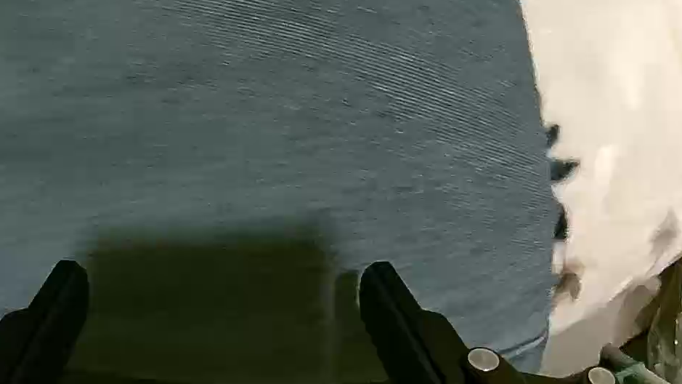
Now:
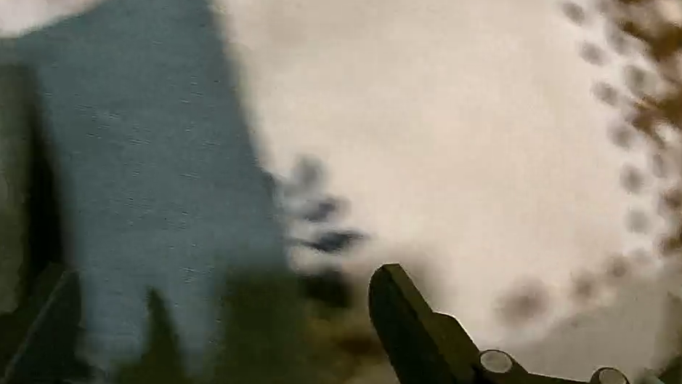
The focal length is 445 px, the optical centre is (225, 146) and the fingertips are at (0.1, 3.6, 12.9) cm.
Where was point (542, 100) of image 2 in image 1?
[681, 65]
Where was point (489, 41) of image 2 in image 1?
[649, 6]
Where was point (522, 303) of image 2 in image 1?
[665, 235]
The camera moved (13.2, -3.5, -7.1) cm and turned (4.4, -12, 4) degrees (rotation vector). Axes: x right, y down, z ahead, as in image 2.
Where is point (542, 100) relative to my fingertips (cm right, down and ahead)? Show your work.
Same point in image 1: (681, 65)
Lens distortion: too large to triangulate
Depth ≈ 15.8 cm
Right of the camera ≈ 13.9 cm
Down from the camera ≈ -2.0 cm
From the fingertips = (right, down, depth) - fingertips = (13.9, -2.0, 15.8) - (0.1, 3.6, 12.9) = (13.8, -5.6, 2.9) cm
Between the fingers? no
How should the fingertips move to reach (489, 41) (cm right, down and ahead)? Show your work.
Same point in image 1: (649, 6)
Lens distortion: too large to triangulate
Depth ≈ 16.4 cm
Right of the camera ≈ 11.4 cm
Down from the camera ≈ -4.5 cm
From the fingertips = (right, down, depth) - fingertips = (11.4, -4.5, 16.4) - (0.1, 3.6, 12.9) = (11.3, -8.1, 3.5) cm
Between the fingers? no
